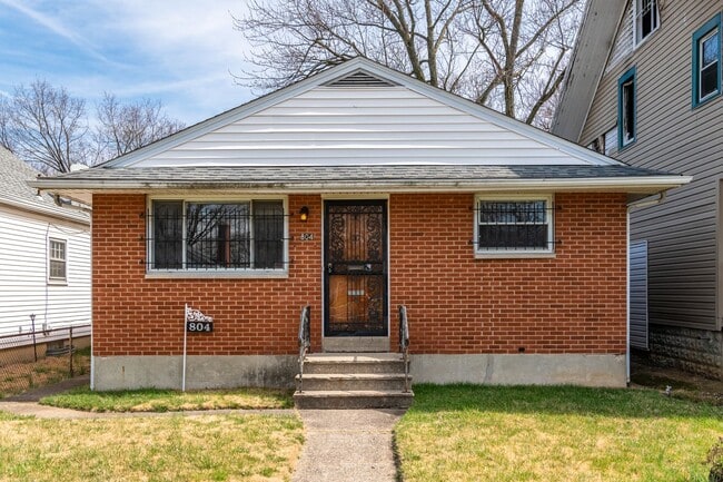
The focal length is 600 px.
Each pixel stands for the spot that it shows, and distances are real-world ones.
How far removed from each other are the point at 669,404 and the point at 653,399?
0.32 metres

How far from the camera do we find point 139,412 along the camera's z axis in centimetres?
746

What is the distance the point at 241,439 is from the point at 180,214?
158 inches

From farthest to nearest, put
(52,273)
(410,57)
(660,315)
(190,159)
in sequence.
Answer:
1. (410,57)
2. (52,273)
3. (660,315)
4. (190,159)

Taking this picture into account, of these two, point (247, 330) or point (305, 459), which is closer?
point (305, 459)

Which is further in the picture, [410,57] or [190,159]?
[410,57]

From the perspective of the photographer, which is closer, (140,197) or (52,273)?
(140,197)

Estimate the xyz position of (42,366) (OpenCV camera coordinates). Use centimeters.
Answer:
(-619, 244, 1162)

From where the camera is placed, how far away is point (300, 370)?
782 cm

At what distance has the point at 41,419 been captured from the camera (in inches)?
278

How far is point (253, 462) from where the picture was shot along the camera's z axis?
212 inches

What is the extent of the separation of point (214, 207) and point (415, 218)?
302 cm

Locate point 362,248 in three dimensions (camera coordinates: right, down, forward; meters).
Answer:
(0.01, 0.12, 9.04)

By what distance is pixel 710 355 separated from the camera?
33.0 ft

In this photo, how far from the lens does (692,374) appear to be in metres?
10.5

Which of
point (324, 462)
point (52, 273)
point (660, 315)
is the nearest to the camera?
point (324, 462)

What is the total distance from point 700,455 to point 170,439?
5066 millimetres

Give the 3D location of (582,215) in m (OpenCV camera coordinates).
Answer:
(3.27, -0.38, 8.86)

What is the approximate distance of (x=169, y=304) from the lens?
878cm

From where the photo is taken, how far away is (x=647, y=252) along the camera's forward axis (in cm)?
1265

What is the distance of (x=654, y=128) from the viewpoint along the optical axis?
485 inches

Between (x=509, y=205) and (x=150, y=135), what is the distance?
109 ft

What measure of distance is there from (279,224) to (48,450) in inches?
169
